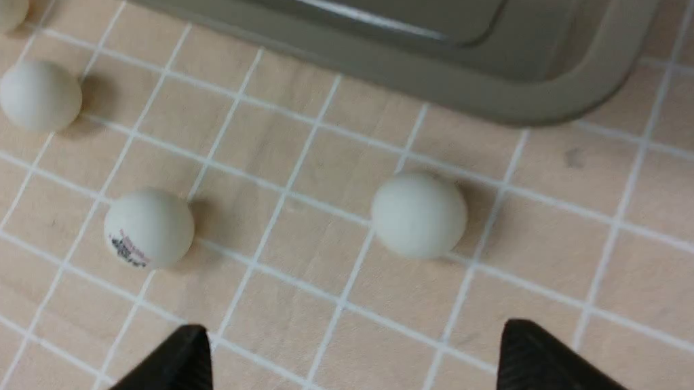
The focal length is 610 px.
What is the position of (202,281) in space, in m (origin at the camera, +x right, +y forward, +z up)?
(-0.070, 0.298, -0.042)

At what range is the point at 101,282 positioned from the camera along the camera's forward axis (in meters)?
0.309

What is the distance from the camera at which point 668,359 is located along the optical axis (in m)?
0.246

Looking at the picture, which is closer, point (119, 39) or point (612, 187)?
point (612, 187)

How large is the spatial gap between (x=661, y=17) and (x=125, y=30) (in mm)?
280

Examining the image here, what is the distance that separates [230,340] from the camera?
0.286 metres

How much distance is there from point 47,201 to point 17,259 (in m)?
0.034

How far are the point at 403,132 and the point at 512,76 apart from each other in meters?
0.058

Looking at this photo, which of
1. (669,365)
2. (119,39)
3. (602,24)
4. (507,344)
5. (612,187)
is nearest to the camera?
(507,344)

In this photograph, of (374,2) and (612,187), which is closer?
(612,187)

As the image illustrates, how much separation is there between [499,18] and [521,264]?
0.403 feet

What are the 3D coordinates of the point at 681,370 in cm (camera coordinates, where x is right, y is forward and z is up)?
(13.1, 24.4, -6.9)

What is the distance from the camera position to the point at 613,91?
0.634 feet

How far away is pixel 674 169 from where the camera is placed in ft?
0.882

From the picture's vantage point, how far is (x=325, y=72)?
1.047 feet

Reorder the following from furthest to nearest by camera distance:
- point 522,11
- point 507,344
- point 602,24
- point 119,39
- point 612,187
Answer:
point 119,39 > point 522,11 > point 612,187 > point 602,24 > point 507,344

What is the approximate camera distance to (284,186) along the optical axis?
30.4 cm

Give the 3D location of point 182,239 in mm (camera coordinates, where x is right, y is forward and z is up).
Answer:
(-76, 284, -21)

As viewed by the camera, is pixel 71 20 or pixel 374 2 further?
pixel 71 20

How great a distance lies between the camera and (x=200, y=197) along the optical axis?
1.024 ft

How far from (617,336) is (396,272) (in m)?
0.094

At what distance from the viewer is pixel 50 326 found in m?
0.307

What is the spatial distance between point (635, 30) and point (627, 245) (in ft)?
0.336
